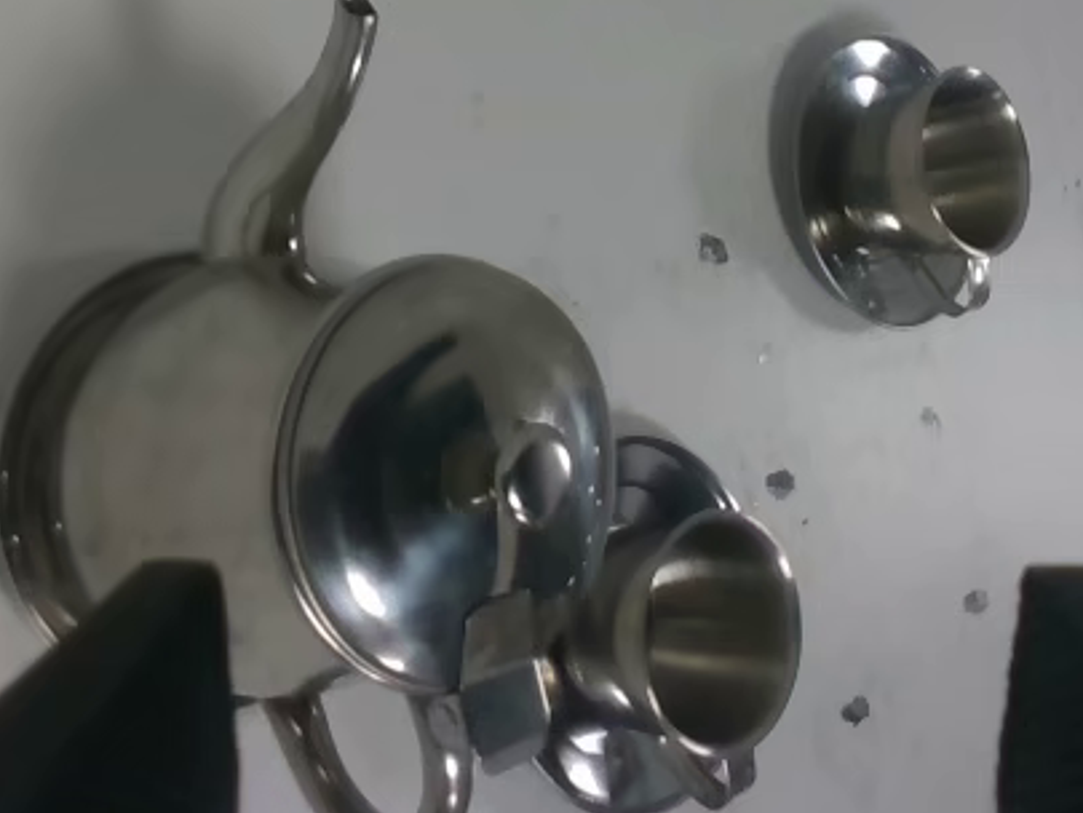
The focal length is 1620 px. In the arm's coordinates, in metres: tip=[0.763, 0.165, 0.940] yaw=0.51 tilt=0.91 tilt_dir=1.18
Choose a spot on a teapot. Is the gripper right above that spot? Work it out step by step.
Teapot: at (316, 469)
Going straight down, the gripper lands: left of the image
Gap right in the image ≈ 0.064 m
Gap up in the image ≈ 0.006 m
Image right, in the arm's axes = (cos(yaw), sin(yaw)) = (cos(0.51), sin(0.51)) = (0.873, 0.488)
Image up, in the arm's axes = (-sin(yaw), cos(yaw)) = (-0.488, 0.873)
Move = gap right * image right + gap up * image up = 0.064 * (0.873, 0.488) + 0.006 * (-0.488, 0.873) = (0.053, 0.036) m
Target = tip + move = (0.763, 0.165) + (0.053, 0.036) = (0.816, 0.201) m
Length of the move = sqrt(0.053^2 + 0.036^2) = 0.064 m
Lined up (within 0.02 m)? 0.064 >= 0.02, so no
